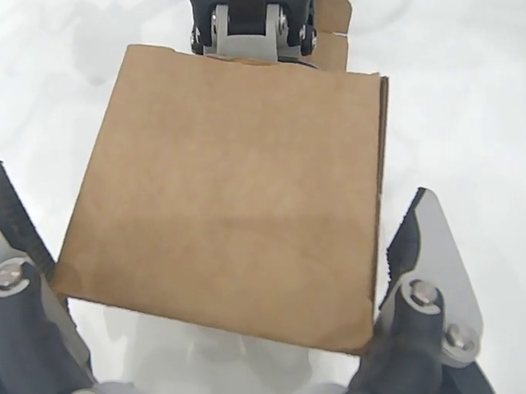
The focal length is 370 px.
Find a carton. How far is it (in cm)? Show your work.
Pixel: (231, 199)
Edges: (101, 128), (380, 182)
Size in the image = sqrt((380 - 101)**2 + (182 - 128)**2) = 284 px
Actual size ~ 8.3 cm
Depth = focal length * actual size / size in the image = 370 * 8.3 / 284 = 10.8 cm
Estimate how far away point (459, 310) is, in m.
0.08
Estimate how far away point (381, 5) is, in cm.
22.0
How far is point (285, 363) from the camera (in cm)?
15.5
